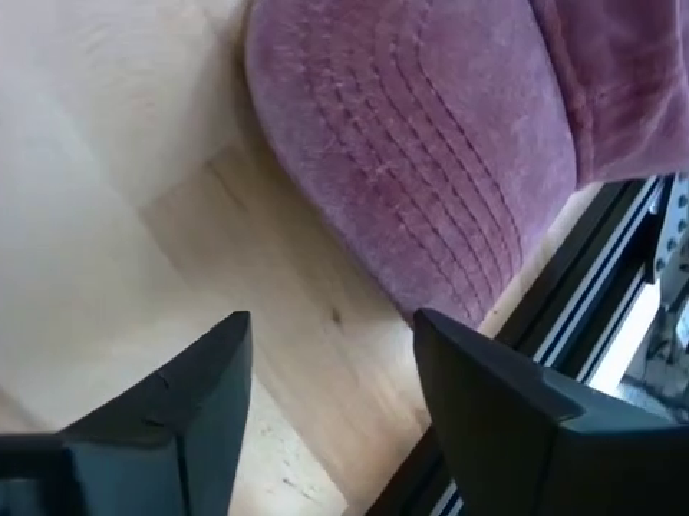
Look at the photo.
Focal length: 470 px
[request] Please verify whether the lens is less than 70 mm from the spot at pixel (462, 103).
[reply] No.
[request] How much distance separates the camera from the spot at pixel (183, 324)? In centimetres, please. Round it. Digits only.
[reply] 11
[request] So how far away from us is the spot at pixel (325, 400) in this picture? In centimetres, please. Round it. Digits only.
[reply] 15
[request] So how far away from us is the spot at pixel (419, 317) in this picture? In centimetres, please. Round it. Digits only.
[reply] 10
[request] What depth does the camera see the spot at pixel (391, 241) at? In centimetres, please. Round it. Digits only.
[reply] 13
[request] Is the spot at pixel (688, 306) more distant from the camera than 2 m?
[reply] Yes.
